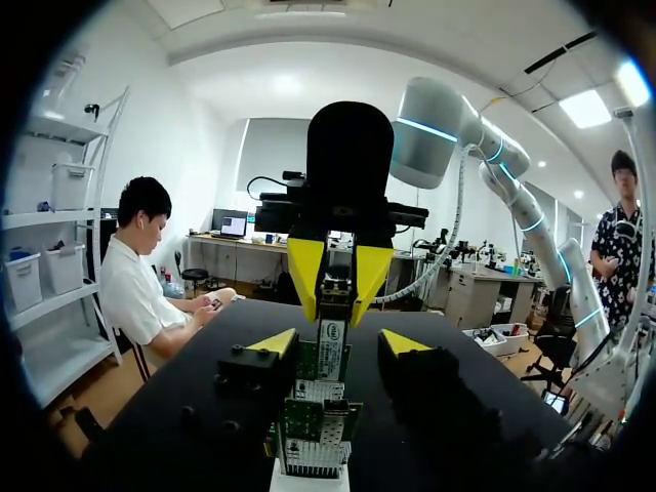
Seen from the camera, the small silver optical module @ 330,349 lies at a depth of 0.1 metres.
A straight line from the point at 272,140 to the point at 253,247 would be 1.7 metres long.
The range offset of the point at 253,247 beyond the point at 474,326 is 0.6 metres.
